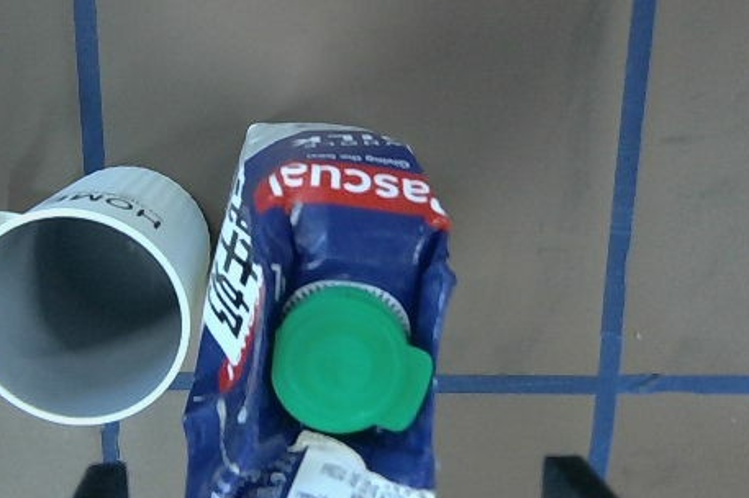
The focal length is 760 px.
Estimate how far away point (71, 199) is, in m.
0.276
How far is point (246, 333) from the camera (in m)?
0.175
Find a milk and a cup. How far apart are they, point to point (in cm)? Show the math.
Milk: at (323, 357), depth: about 16.5 cm
Cup: at (76, 316), depth: about 34.6 cm
Difference in the image plane: about 10.5 cm
Depth difference = 34.6 - 16.5 = 18.1 cm
Distance = sqrt(difference in the image plane^2 + depth difference^2) = sqrt(10.5^2 + 18.1^2) = 20.9 cm
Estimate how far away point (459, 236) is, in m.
0.352
